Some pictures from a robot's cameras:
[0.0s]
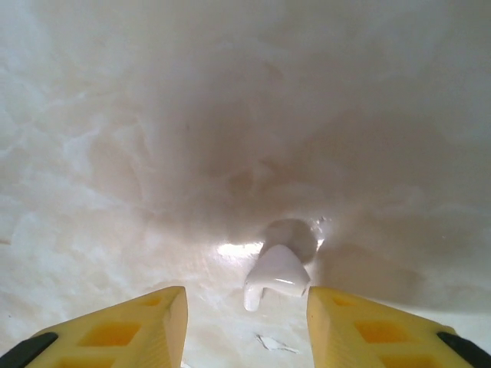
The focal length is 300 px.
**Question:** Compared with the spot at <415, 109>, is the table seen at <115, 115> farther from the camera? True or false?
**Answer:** True

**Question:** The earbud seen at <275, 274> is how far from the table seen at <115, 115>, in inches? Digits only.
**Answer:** 2.9

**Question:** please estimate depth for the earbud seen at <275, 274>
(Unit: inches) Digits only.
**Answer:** 3.6

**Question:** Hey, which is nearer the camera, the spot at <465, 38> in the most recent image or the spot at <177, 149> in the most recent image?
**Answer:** spot at <465, 38> in the most recent image

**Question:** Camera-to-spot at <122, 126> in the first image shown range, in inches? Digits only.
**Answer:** 3.9

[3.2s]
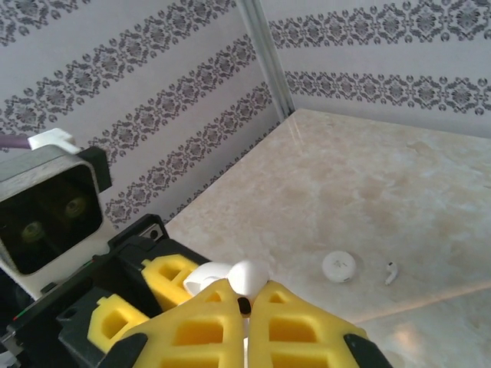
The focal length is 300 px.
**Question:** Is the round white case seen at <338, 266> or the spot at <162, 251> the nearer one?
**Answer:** spot at <162, 251>

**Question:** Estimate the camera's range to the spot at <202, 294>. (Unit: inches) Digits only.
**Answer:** 3.3

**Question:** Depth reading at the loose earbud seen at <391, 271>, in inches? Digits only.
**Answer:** 16.7

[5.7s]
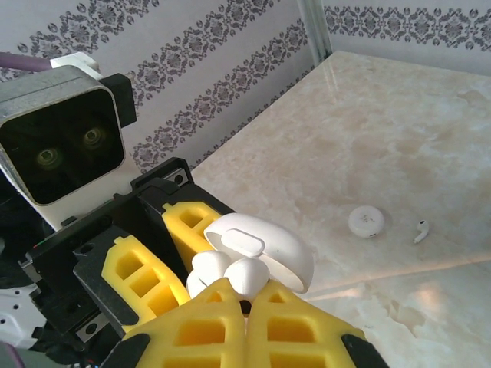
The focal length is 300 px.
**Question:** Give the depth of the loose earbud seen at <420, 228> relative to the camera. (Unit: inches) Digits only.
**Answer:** 15.9

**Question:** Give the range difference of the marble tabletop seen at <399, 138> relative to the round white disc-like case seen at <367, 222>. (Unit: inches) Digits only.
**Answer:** 3.7

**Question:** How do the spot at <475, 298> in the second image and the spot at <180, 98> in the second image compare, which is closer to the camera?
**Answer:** spot at <475, 298> in the second image

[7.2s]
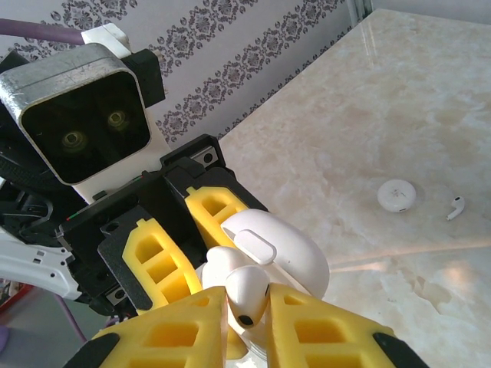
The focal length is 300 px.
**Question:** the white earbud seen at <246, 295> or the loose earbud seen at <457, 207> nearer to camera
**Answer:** white earbud

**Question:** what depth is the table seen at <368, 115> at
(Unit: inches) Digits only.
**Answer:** 21.4

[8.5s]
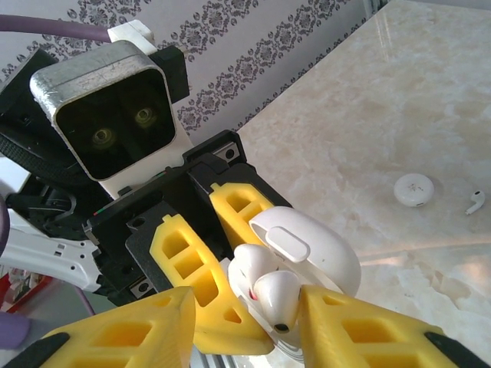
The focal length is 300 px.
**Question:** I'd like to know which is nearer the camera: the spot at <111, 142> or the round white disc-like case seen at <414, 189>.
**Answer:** spot at <111, 142>

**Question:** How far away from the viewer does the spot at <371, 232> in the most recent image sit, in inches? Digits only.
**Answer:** 16.8

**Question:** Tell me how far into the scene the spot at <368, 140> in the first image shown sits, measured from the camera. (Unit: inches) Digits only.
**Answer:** 3.0

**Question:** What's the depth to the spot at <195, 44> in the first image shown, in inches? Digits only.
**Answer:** 3.2

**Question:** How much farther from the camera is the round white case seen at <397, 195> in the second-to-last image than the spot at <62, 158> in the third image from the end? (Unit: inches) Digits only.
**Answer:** 11.8

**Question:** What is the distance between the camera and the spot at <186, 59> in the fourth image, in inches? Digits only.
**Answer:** 25.6

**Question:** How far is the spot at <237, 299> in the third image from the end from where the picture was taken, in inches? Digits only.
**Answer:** 3.1

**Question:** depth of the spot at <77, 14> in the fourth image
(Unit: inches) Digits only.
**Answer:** 20.6

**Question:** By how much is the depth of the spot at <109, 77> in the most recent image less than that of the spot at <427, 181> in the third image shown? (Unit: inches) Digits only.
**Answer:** 13.6

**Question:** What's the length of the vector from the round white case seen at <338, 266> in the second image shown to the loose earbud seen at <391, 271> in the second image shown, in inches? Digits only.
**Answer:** 2.8

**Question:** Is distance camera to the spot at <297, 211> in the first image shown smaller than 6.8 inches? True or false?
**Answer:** True

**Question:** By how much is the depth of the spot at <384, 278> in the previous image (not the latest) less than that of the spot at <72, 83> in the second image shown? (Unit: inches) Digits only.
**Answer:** 7.4

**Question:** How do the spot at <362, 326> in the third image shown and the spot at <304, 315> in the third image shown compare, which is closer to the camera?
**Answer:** spot at <304, 315> in the third image shown

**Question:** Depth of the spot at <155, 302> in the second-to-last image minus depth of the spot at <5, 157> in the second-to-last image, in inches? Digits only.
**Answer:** -3.2

